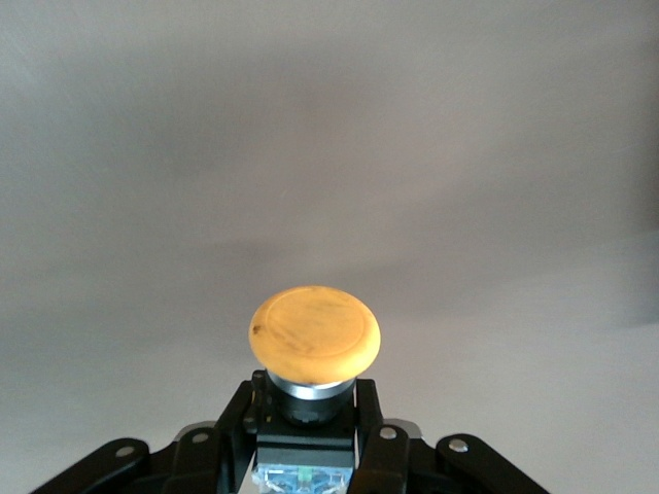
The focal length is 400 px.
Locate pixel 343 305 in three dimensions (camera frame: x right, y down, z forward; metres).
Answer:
(0.003, 0.017, 0.126)

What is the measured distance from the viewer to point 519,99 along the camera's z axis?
160mm

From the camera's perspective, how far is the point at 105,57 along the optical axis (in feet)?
0.491

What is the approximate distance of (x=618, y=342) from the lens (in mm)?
239

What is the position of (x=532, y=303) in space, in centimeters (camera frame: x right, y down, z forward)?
(11.1, 2.9, 22.1)

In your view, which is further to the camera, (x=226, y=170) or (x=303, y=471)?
(x=226, y=170)

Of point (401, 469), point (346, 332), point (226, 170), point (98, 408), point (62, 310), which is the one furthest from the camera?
point (98, 408)

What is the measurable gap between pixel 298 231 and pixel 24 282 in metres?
0.149

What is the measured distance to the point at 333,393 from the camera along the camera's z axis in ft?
0.396

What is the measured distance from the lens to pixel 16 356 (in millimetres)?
238

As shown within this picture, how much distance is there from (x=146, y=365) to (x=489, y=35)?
24.9 cm

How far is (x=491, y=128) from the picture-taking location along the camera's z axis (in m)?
0.167

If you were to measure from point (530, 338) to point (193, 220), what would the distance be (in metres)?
0.201

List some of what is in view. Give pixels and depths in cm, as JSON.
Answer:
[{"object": "yellow-capped button", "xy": [316, 333], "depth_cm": 11.8}]

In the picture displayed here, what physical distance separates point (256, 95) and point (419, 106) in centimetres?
6.6

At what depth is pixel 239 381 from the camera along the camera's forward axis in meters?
0.253

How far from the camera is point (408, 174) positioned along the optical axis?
178 millimetres

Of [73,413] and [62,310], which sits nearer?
[62,310]
